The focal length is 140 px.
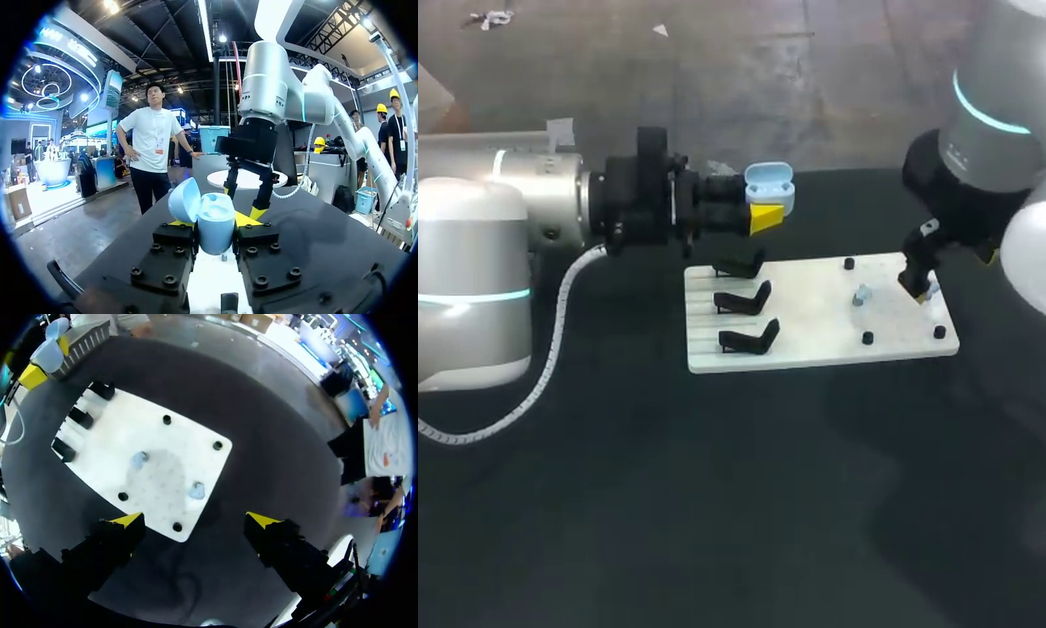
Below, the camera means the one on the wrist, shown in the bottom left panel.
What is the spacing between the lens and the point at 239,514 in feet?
0.610

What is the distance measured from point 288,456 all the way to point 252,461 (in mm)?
83

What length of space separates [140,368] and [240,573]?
0.410m

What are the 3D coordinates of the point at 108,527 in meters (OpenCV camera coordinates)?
(-0.053, 0.035, 0.060)

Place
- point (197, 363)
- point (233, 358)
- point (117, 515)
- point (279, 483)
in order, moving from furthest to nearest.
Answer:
1. point (233, 358)
2. point (197, 363)
3. point (279, 483)
4. point (117, 515)

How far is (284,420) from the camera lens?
228mm

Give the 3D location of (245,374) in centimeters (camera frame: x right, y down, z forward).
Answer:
(9.6, -19.9, 23.7)

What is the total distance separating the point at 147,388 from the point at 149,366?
0.065 meters

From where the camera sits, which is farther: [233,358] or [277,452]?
[233,358]

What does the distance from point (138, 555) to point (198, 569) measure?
0.091 meters

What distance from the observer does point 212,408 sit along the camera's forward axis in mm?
208

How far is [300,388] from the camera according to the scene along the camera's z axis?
0.929ft

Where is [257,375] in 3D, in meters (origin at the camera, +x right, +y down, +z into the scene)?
(0.127, -0.206, 0.246)

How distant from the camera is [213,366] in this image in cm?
22.7

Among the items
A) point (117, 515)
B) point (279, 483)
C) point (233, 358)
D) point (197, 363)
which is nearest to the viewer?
point (117, 515)

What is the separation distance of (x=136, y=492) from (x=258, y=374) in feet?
1.158

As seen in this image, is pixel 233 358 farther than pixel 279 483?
Yes

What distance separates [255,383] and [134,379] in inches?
9.45

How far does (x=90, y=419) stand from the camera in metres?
0.155

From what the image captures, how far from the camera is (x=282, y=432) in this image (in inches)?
8.76

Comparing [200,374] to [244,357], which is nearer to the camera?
[200,374]

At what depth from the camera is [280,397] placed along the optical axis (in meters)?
0.240

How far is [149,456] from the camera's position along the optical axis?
0.573 feet
